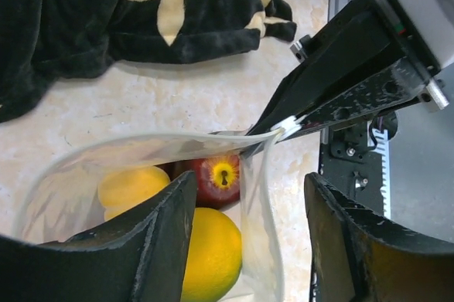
[request] Estimate depth: the food at 213,268.
[reply] 22 cm.
[request] Side of the food at 213,268 with respect to the end effector: left or right?
[reply] Left.
